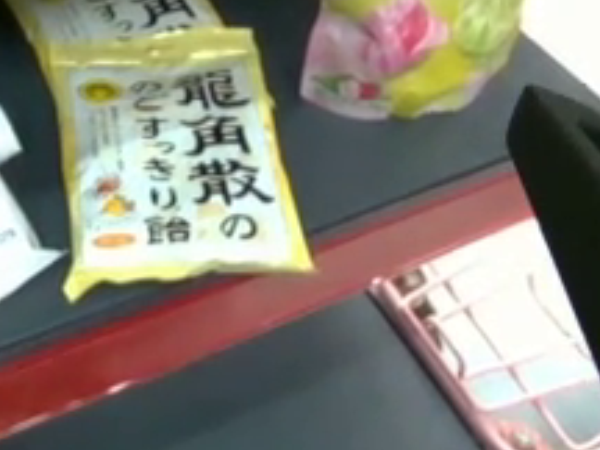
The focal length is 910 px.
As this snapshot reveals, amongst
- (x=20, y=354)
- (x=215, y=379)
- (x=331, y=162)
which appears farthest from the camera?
(x=215, y=379)

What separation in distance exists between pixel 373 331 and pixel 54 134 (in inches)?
20.08

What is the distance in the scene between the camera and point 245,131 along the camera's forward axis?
0.54 m

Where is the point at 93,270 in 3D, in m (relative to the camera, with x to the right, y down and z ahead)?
(-0.108, 0.025, 0.468)

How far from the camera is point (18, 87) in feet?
1.84

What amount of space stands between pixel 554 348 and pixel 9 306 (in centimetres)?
80.1

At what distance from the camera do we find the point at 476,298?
1118 millimetres

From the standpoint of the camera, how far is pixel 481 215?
1.982ft

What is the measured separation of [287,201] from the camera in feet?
1.70

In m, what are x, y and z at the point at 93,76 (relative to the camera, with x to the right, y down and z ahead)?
(-0.129, -0.092, 0.556)

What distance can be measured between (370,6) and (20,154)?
0.729 ft

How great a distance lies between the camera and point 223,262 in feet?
1.59

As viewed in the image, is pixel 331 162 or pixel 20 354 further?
pixel 331 162

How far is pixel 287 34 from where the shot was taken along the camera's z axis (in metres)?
0.64

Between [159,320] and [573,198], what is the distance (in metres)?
0.38

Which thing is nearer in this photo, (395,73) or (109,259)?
(109,259)

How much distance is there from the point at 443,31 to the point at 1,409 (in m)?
0.34

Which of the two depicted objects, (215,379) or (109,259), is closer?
(109,259)

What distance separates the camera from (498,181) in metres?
0.59

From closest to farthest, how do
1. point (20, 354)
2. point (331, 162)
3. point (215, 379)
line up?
point (20, 354) → point (331, 162) → point (215, 379)

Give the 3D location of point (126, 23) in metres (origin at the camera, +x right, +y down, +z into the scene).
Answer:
(-0.115, -0.133, 0.594)

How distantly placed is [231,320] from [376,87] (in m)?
0.18

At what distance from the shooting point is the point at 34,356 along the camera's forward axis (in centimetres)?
45.8
